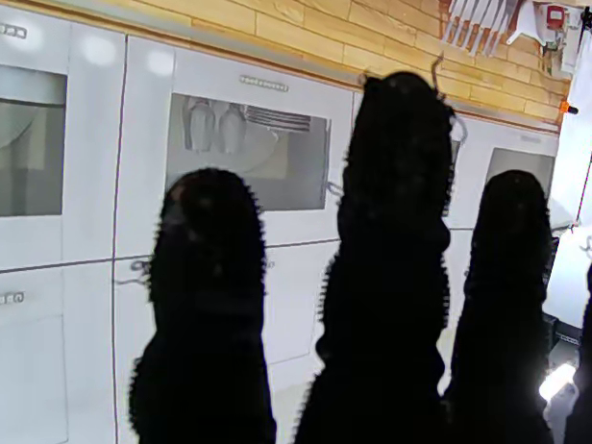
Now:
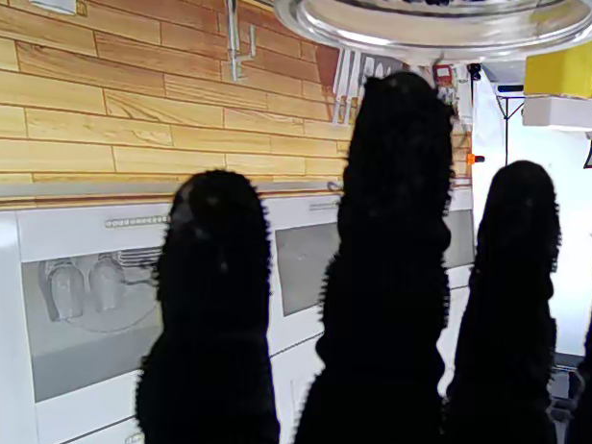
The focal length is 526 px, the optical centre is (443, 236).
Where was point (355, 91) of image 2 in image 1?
[469, 16]
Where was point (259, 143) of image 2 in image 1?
[375, 43]
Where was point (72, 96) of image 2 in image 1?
out of view
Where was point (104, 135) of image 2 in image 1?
[251, 0]
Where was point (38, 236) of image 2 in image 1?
[188, 74]
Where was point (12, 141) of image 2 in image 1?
out of view
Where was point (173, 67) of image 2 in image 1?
out of view
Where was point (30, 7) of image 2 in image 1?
out of view
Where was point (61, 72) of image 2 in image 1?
out of view
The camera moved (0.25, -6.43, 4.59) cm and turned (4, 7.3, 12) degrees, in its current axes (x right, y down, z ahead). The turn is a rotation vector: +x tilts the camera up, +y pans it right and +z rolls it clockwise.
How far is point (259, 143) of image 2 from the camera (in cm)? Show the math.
Match in image 1: (375, 43)
Lens distortion: small
With the camera's turn undone = (375, 43) rotated by (-4, -7.3, -12) degrees = (272, 104)
Disparity in y = 104 - 143 = -39 px
Pixels from centre = 104 - 236 = -132 px
Depth = (focal length * move down - pixels from centre * move ahead) / disparity = (526 * (-6.43) - (-132) * 4.59) / (-39) = (-3382.18 - (-605.88)) / (-39) = -2776.3 / (-39) = 71.2 cm
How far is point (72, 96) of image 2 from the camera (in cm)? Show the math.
Match in image 1: out of view, so can't triangulate
Depth ≈ 48.5 cm
